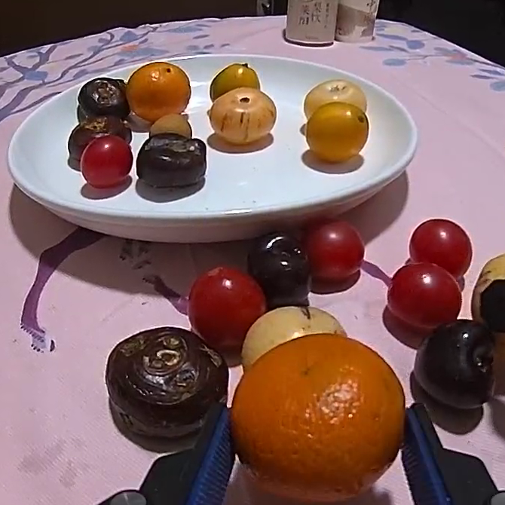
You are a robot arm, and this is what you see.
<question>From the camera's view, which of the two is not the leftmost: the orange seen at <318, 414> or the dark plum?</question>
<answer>the dark plum</answer>
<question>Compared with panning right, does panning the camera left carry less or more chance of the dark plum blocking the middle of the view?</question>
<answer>less</answer>
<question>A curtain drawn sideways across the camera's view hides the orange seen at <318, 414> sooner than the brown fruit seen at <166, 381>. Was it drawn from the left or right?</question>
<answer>right</answer>
